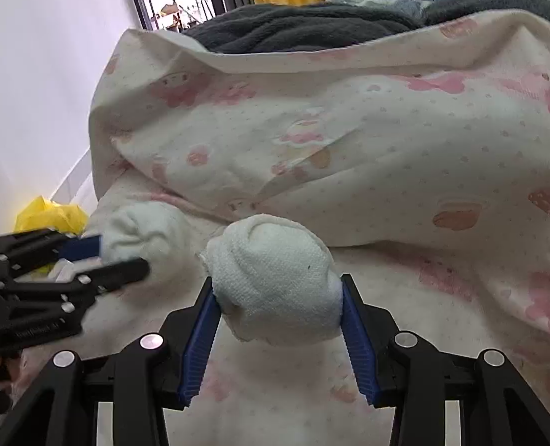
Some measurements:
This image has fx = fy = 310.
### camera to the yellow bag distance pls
0.913 meters

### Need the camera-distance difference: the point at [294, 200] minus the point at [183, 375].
0.152 meters

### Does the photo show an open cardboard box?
nope

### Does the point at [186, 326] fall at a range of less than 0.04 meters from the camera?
nope

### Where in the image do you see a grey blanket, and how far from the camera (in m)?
[289, 25], 0.293 meters

